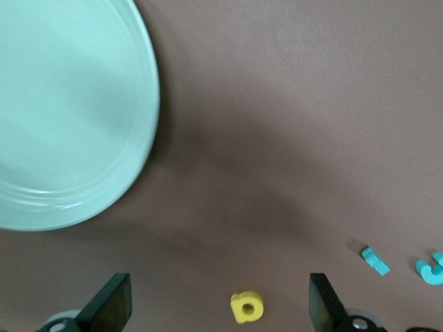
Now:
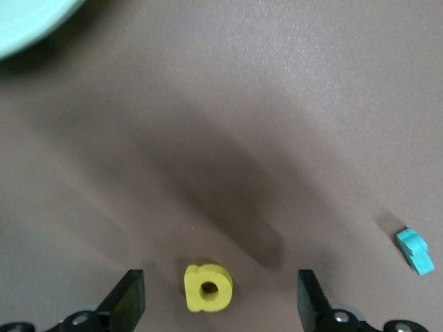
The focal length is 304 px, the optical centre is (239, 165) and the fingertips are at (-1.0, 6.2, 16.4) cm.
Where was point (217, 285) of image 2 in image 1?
[253, 304]
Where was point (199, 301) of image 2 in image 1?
[242, 316]
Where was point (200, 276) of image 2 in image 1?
[241, 300]
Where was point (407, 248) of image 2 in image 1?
[370, 260]
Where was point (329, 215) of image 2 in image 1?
[315, 248]
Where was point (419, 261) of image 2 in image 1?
[379, 266]
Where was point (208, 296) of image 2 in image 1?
[248, 312]
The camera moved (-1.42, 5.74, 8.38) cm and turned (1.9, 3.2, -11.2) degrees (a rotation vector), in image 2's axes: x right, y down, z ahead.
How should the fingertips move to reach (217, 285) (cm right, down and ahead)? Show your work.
Same point in image 1: (253, 304)
Lens distortion: small
With the camera's turn undone = (253, 304) rotated by (-1.9, -3.2, 11.2) degrees = (207, 315)
Disparity in y = 315 - 285 = 30 px
Pixels from centre = 315 - 165 = 150 px
Depth = (focal length * move down - pixels from centre * move ahead) / disparity = (304 * 5.74 - 150 * 8.38) / 30 = (1744.96 - 1257) / 30 = 487.96 / 30 = 16.3 cm
Right of the camera = (x - centre x) * depth / focal length = (217 - 239) * 16.3 / 304 = -1.2 cm
Down from the camera = (y - centre y) * depth / focal length = (285 - 165) * 16.3 / 304 = 6.4 cm
Offset = (right, down, depth) - fingertips = (-1.2, 6.4, 16.3) - (-1.0, 6.2, 16.4) = (-0.2, 0.2, -0.1) cm
Between the fingers? yes
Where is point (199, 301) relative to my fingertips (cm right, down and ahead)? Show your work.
Same point in image 1: (242, 316)
Lens distortion: small
With the camera's turn undone = (242, 316) rotated by (-1.9, -3.2, 11.2) degrees = (194, 325)
Disparity in y = 325 - 301 = 24 px
Pixels from centre = 325 - 165 = 160 px
Depth = (focal length * move down - pixels from centre * move ahead) / disparity = (304 * 5.74 - 160 * 8.38) / 24 = (1744.96 - 1340.8) / 24 = 404.16 / 24 = 16.8 cm
Right of the camera = (x - centre x) * depth / focal length = (199 - 239) * 16.8 / 304 = -2.2 cm
Down from the camera = (y - centre y) * depth / focal length = (301 - 165) * 16.8 / 304 = 7.5 cm
Offset = (right, down, depth) - fingertips = (-2.2, 7.5, 16.8) - (-1.0, 6.2, 16.4) = (-1.2, 1.3, 0.4) cm
Between the fingers? maybe
